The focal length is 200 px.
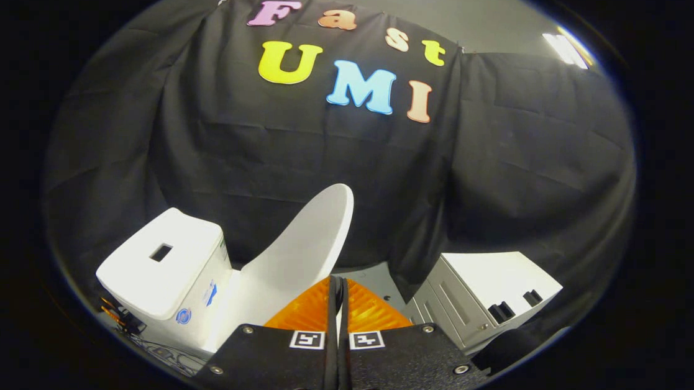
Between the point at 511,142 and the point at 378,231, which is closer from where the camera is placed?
the point at 511,142

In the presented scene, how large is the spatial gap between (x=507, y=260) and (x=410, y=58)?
137.6 cm

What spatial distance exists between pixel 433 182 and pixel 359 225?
570 mm

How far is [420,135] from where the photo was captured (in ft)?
3.766

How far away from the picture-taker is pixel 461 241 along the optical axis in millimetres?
1038

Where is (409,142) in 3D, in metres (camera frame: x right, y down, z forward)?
(0.371, -0.357, 1.137)

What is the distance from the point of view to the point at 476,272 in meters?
0.445

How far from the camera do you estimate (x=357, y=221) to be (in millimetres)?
1209

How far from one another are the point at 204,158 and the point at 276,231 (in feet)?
1.991

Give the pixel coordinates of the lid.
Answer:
(304, 246)

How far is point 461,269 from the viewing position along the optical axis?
1.544 feet

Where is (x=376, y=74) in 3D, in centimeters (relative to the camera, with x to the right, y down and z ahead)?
(17.6, -79.3, 97.2)

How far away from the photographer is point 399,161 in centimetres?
115.0

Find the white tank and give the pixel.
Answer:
(167, 271)

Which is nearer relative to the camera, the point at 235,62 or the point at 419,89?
the point at 235,62

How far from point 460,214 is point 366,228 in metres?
0.580

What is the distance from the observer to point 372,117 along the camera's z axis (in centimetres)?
103.2

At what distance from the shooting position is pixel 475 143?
0.975m

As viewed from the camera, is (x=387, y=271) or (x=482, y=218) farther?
(x=387, y=271)
